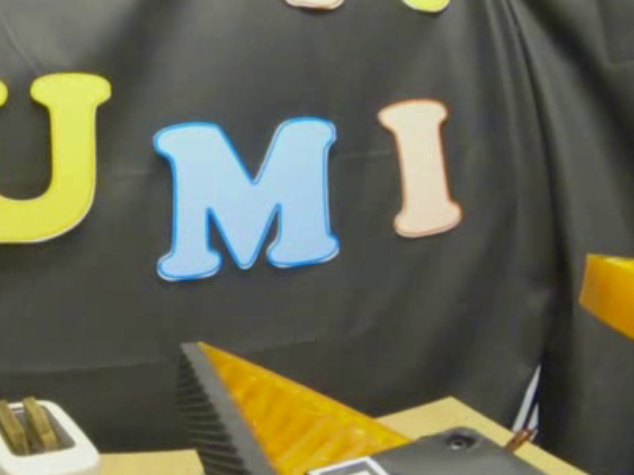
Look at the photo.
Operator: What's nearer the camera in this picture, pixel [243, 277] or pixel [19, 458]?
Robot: Pixel [19, 458]
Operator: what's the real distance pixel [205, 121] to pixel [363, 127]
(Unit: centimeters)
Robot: 34.3 cm
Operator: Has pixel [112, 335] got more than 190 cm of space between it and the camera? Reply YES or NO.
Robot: NO
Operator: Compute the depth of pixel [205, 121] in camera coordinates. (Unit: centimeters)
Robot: 90.0 cm
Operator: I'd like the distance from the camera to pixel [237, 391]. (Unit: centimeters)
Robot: 13.4 cm
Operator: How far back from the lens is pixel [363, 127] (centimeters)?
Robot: 105.2 cm
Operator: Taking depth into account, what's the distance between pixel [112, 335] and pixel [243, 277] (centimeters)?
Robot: 27.4 cm
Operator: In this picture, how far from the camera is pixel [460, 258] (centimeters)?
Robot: 117.9 cm
